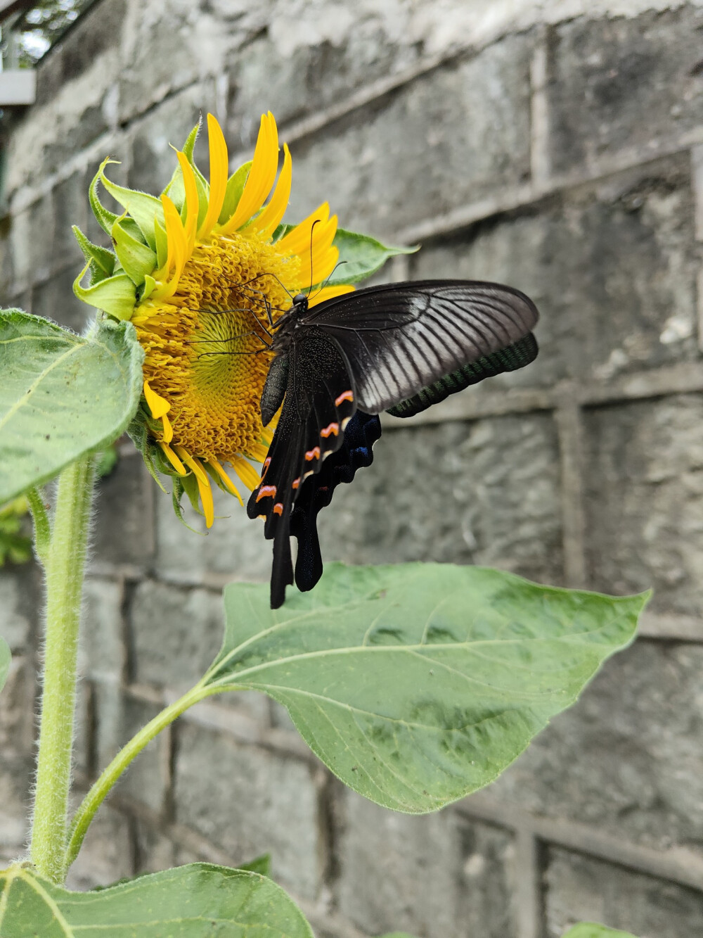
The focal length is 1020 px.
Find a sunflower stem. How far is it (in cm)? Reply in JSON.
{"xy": [60, 661], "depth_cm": 22.7}
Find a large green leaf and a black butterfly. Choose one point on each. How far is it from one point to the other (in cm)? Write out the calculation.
Large green leaf: at (421, 669), depth ≈ 25.1 cm
Black butterfly: at (368, 382), depth ≈ 24.8 cm
Gap across the image ≈ 7.2 cm
Depth gap = 25.1 - 24.8 = 0.3 cm
Distance = sqrt(gap across the image^2 + depth gap^2) = sqrt(7.2^2 + 0.3^2) = 7.2 cm
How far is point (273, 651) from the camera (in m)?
0.264
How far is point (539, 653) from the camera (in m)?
0.250
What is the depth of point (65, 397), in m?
0.178
